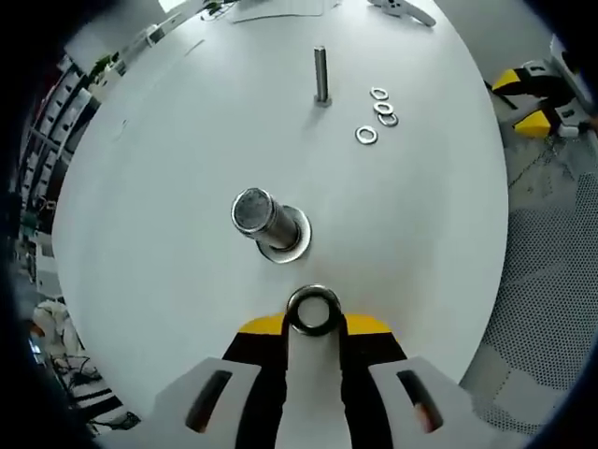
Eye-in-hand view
**Depth comparison between the thin stud located at 320,75 and the thick threaded stud located at 264,218: which is farther?**
The thin stud.

**Is the washer located at 313,311 at less than 8.3 inches from the camera?**
Yes.

**Depth reading at the white tabletop located at 159,168, in inches? No need to be exact. Say it as you would aloud.**
Seven inches.

